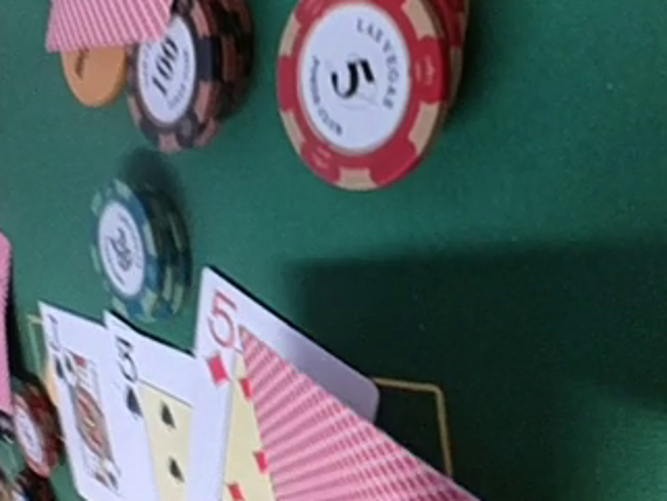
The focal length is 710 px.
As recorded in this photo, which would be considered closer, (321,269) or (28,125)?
(321,269)

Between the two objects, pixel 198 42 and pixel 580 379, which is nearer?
pixel 580 379

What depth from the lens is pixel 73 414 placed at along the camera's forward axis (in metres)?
0.278

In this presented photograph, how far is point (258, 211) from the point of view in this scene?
0.167 meters

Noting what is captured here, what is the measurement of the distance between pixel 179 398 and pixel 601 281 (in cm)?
14.0

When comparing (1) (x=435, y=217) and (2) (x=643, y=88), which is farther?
(1) (x=435, y=217)

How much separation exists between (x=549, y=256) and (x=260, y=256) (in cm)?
7.6

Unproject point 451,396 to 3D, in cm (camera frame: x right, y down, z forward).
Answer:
(2.3, 2.9, 13.6)

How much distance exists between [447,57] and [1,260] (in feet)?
0.867

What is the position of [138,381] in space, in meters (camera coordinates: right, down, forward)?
(-0.065, 0.044, 0.227)

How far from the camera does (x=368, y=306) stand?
147 mm

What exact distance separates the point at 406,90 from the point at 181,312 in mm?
110

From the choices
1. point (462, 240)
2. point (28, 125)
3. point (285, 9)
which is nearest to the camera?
point (462, 240)

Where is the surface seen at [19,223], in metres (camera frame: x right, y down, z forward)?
(-0.136, -0.010, 0.286)

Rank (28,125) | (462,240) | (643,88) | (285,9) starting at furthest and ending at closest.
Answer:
1. (28,125)
2. (285,9)
3. (462,240)
4. (643,88)

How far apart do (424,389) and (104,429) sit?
0.530 feet

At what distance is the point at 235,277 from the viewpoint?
0.583 feet

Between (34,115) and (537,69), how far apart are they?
21.3 centimetres

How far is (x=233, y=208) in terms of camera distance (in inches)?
6.85

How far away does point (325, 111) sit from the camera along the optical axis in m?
0.129

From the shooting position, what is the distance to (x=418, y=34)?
0.360 ft

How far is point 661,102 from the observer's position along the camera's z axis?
0.318 feet

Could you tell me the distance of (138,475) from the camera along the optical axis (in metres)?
0.243
